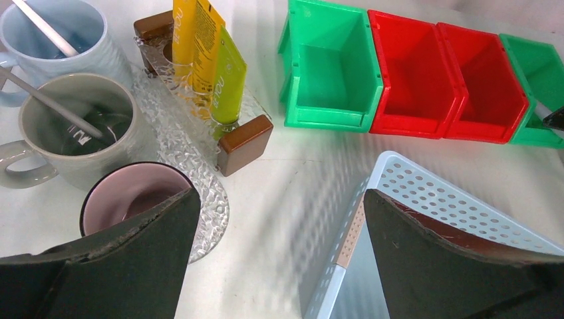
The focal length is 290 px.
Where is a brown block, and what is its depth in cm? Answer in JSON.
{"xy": [243, 142], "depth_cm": 29.1}
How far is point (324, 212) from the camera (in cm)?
36.5
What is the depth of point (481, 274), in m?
0.061
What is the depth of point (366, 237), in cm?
36.3
